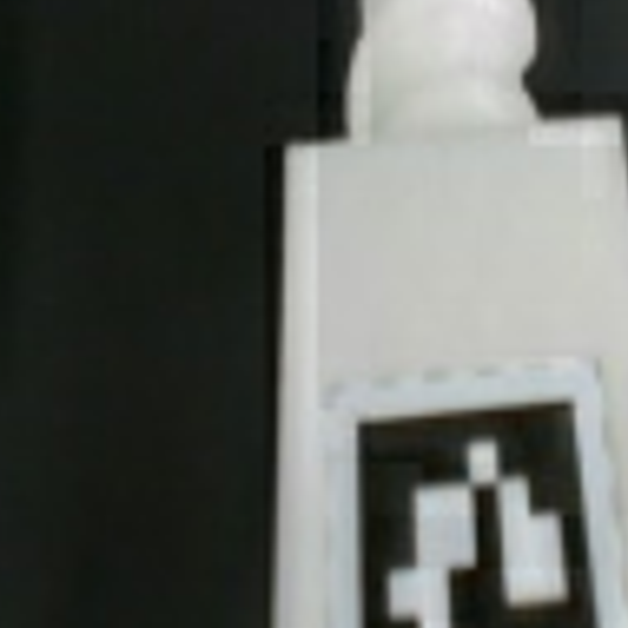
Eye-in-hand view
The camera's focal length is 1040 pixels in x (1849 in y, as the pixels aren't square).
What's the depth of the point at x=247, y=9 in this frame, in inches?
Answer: 9.7 in
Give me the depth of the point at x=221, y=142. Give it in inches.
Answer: 9.6 in
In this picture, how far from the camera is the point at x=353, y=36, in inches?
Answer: 9.6 in
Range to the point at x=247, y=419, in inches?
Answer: 9.1 in
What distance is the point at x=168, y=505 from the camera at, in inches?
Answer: 9.0 in
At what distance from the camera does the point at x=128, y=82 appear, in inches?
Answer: 9.7 in
